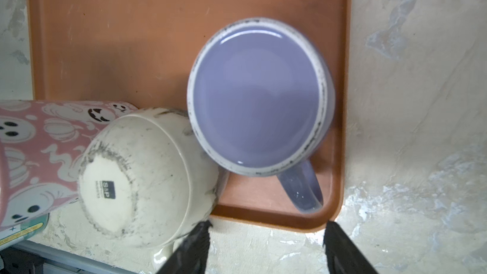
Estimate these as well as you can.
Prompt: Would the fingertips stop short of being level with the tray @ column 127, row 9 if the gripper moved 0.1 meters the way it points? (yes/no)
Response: yes

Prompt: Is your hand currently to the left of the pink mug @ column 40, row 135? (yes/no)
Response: no

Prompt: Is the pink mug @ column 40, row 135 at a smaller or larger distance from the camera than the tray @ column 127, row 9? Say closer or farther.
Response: closer

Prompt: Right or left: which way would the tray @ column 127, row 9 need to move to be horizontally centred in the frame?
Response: right

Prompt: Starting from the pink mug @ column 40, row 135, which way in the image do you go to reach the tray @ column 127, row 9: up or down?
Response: up

